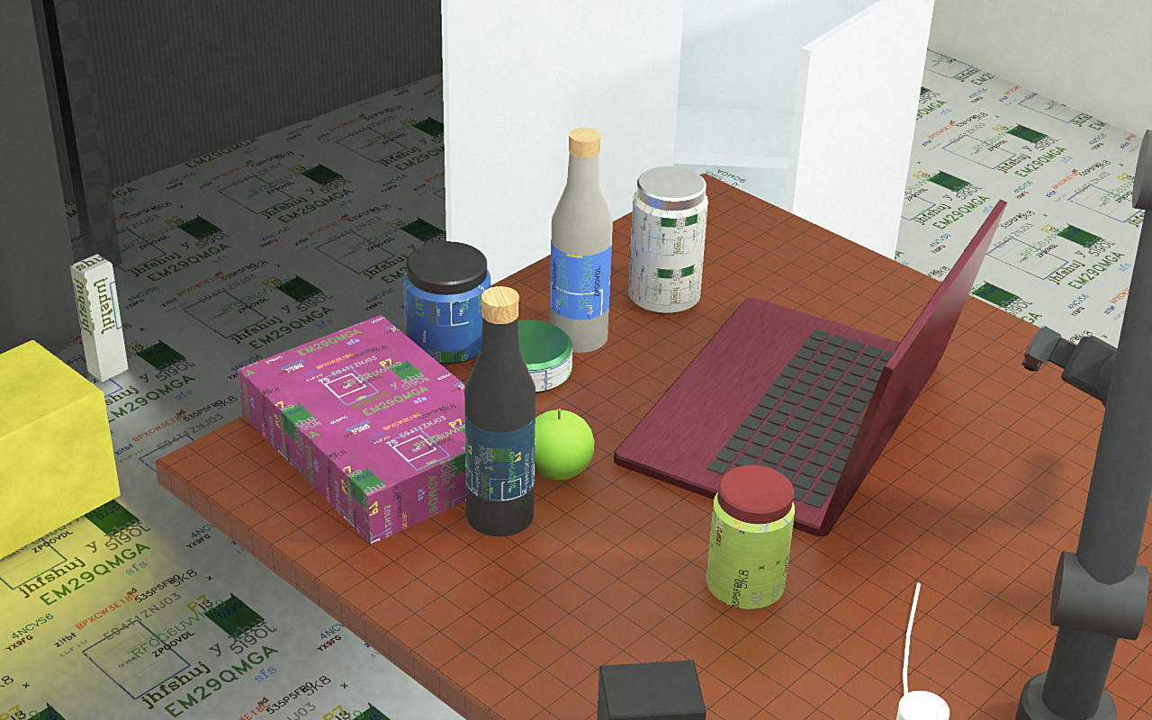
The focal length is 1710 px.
What's the camera's distance to the spot at pixel 170,477? Use meters. Tell me briefly. Close to 1.57 m.
What's the camera's distance to the jar near 668,239? Use meters. Tell me briefly. Close to 1.73 m.
What's the camera's distance to the bottle near 499,424? Use meters. Tell me briefly. Close to 1.43 m.
What's the camera's distance to the spot at pixel 294,562? Use meters. Tell me briefly. Close to 1.46 m.
What's the camera's distance to the spot at pixel 496,469? Use meters. Tell me briefly. Close to 1.46 m.
What's the camera's distance to the spot at pixel 386,400? Use meters. Tell me briefly. Close to 1.56 m.
What's the distance between the jar near 668,239 and the spot at pixel 294,562? Use meters. Answer in a sentence. The distance is about 0.52 m.
